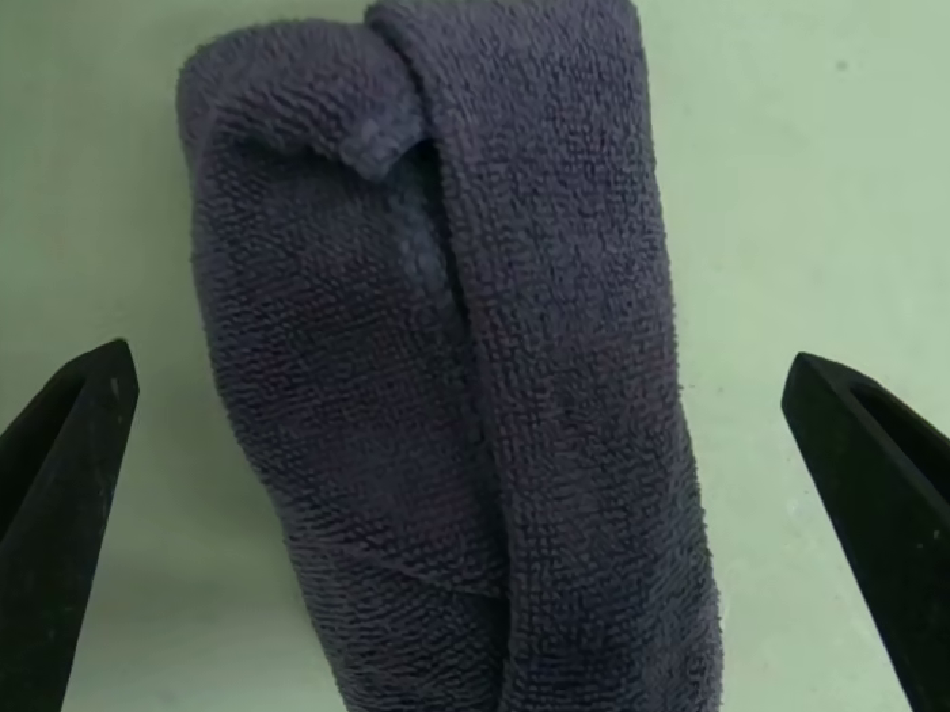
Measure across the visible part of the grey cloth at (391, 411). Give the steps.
Real span ~ 6.1 cm
Endpoints: (235, 433), (676, 373)
Span in the image = sqrt((676 - 235)**2 + (433 - 373)**2) = 445 px
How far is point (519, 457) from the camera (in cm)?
10.7
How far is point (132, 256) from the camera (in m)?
0.154
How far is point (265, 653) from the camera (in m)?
0.160
